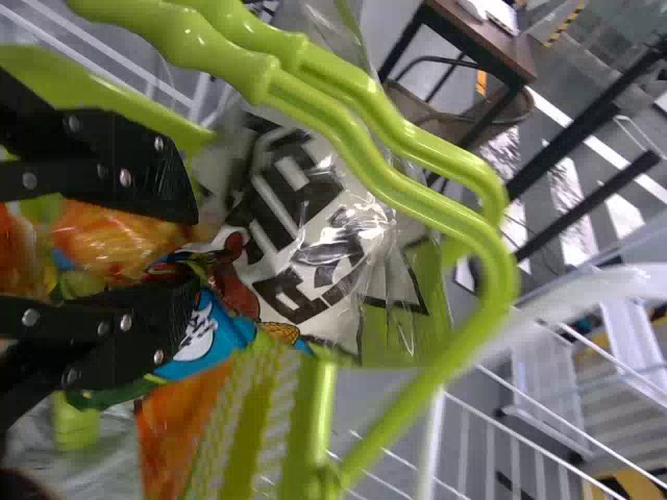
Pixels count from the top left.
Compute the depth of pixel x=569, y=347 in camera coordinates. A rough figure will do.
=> 195 cm, roughly.
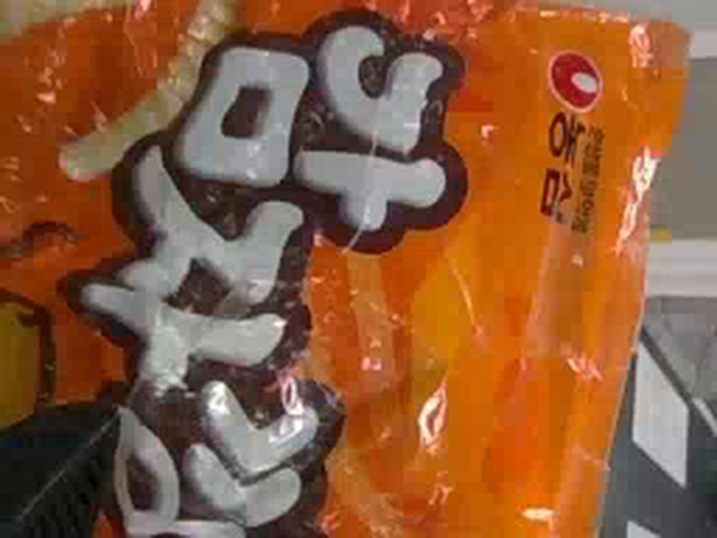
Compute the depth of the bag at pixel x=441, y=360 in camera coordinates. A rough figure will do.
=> 22 cm, roughly.
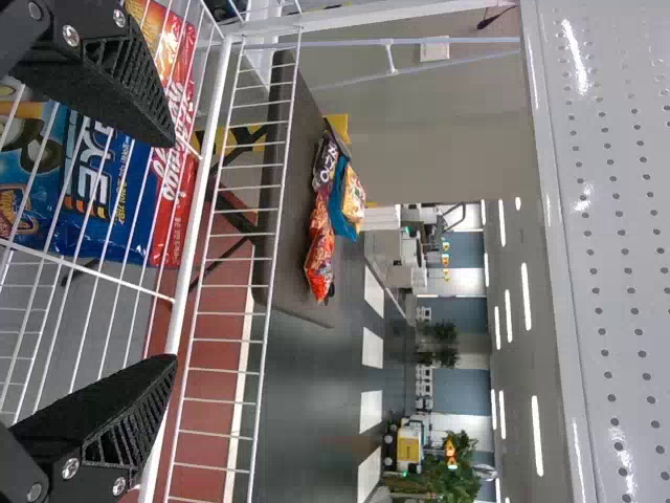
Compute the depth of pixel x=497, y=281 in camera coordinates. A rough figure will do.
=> 922 cm, roughly.
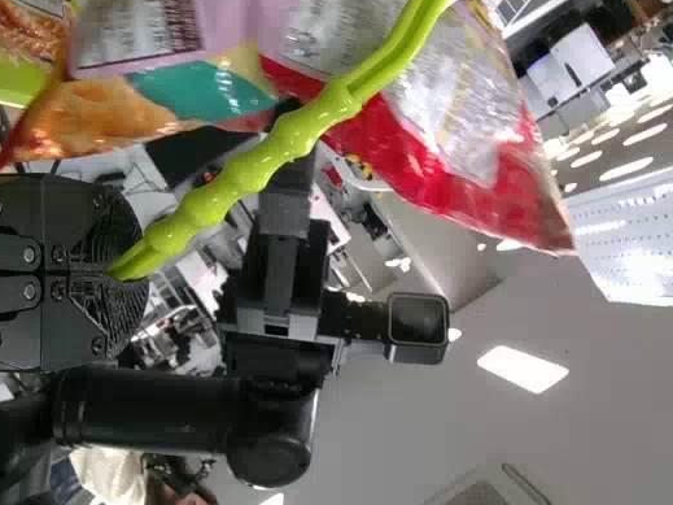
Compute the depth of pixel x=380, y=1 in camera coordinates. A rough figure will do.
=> 16 cm, roughly.
